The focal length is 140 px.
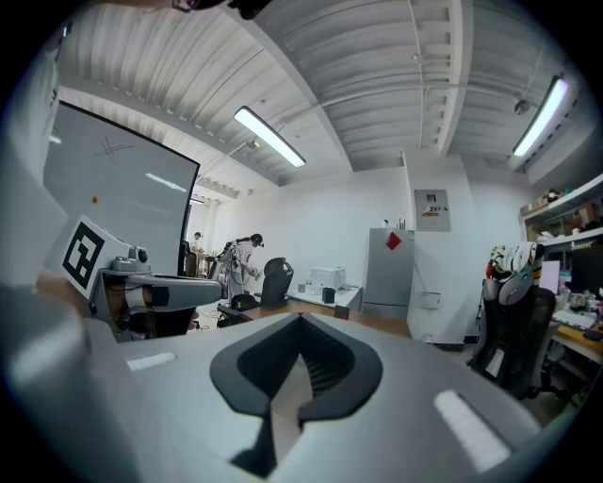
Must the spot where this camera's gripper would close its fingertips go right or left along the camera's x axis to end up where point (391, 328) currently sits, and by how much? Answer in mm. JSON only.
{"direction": "right", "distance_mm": 567}

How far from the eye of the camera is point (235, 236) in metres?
3.781

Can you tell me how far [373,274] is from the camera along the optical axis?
146.8 centimetres

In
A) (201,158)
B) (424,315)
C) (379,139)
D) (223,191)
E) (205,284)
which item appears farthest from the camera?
(223,191)

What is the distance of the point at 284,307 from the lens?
105.7cm

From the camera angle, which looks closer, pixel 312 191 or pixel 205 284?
pixel 205 284

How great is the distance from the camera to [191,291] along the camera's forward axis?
12.2cm

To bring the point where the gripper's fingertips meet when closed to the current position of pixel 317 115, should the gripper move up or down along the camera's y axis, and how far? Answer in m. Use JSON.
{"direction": "up", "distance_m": 1.519}

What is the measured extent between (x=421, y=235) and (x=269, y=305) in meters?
2.013

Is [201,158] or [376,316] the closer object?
[376,316]

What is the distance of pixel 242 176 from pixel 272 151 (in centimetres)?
116.4

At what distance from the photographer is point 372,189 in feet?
7.097

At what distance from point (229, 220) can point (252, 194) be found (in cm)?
113.1

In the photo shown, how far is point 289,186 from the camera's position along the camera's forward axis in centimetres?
305.9

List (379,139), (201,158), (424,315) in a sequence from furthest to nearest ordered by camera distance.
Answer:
(201,158) > (379,139) > (424,315)

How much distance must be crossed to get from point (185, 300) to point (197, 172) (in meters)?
1.080

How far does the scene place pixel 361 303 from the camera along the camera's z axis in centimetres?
175.7

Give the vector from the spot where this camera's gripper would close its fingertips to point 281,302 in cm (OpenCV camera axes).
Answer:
(-17.3, 46.5, 105.6)

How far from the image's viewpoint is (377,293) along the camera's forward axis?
142.9cm

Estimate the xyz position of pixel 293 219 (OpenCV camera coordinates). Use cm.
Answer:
(-17.7, -46.3, 286.4)

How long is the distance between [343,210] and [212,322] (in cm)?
274.6

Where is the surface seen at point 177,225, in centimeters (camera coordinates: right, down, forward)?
(-80.5, -10.5, 74.5)

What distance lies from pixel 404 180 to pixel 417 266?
136.2 centimetres

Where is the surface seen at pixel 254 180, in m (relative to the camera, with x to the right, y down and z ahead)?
(-1.127, -1.465, 3.146)

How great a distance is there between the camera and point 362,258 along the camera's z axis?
2114 millimetres

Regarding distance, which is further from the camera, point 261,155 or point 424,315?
point 261,155

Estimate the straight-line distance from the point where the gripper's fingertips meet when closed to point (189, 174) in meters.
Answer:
1.131
